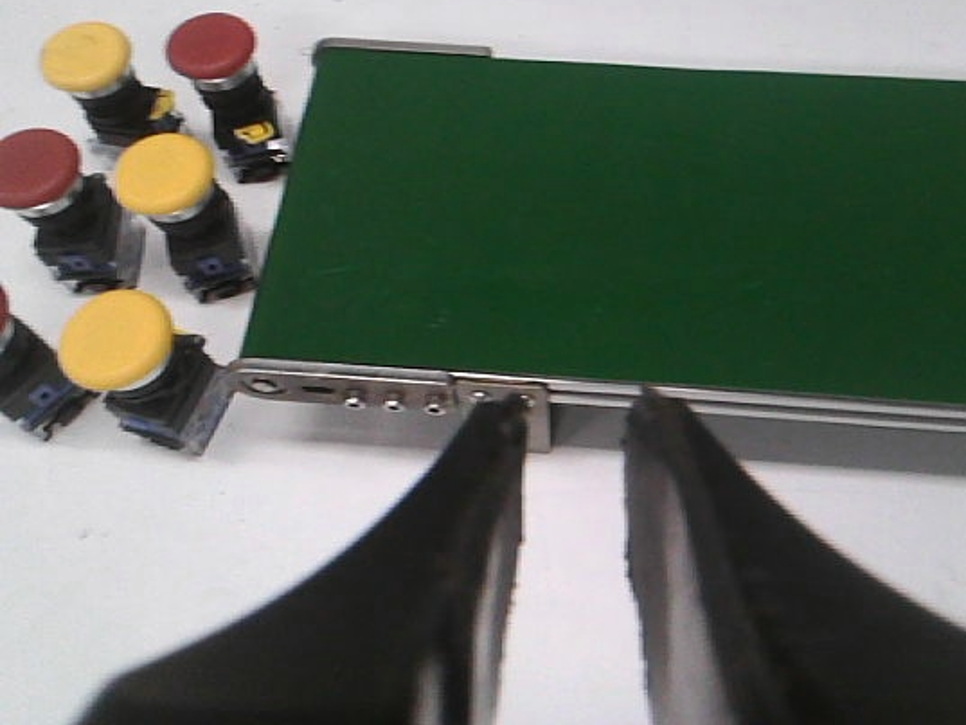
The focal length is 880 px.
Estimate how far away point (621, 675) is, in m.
0.332
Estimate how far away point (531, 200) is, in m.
0.353
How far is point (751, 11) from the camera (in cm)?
50.9
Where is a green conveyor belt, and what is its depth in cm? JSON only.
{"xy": [860, 238], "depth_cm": 34.6}
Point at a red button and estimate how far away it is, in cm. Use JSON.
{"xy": [209, 45], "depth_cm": 38.2}
